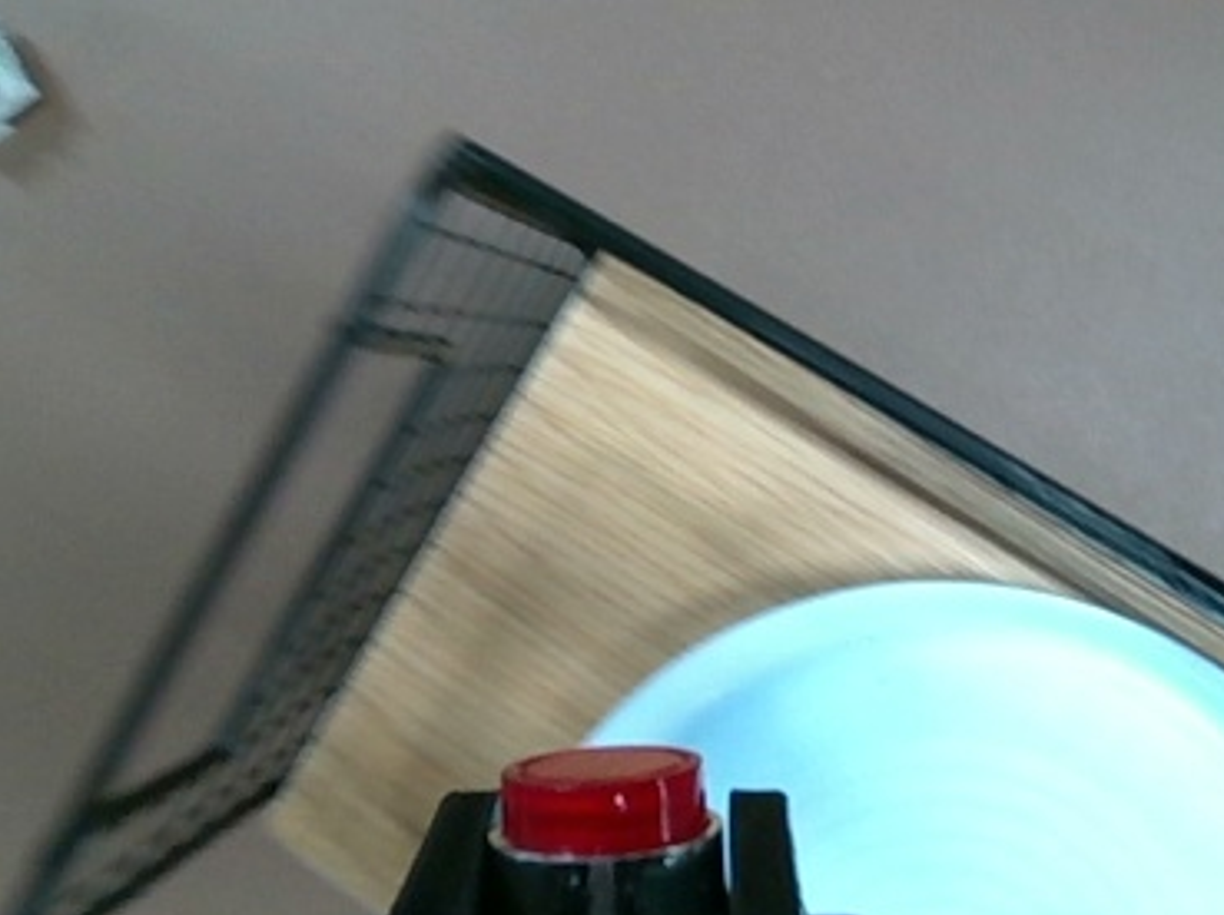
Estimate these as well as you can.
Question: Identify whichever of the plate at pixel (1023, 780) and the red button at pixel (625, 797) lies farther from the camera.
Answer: The plate is the more distant one.

